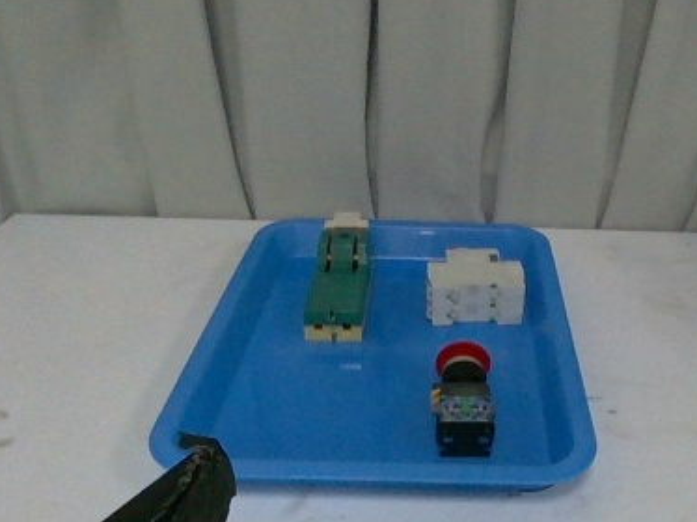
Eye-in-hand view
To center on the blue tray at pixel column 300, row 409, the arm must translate left.
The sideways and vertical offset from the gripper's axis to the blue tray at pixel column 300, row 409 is 109mm to the left and 243mm down.
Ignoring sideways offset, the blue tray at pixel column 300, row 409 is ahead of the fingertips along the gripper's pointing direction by 316mm.
